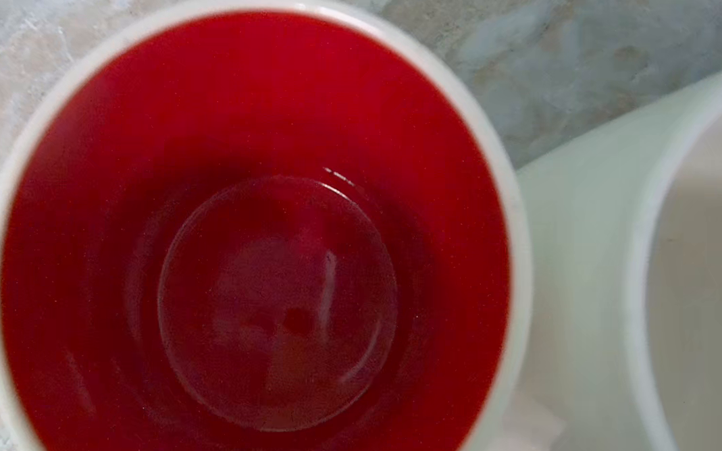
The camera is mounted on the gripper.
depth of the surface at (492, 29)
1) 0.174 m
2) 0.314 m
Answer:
1)
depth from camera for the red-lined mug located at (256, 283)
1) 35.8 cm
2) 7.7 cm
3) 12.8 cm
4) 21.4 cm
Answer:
3)
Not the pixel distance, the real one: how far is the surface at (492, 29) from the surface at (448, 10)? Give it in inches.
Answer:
0.6 in
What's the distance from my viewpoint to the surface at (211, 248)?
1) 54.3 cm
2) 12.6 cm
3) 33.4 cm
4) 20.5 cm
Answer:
2)
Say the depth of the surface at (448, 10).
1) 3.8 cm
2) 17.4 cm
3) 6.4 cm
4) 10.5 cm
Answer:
2)
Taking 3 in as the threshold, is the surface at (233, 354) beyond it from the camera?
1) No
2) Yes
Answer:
2)
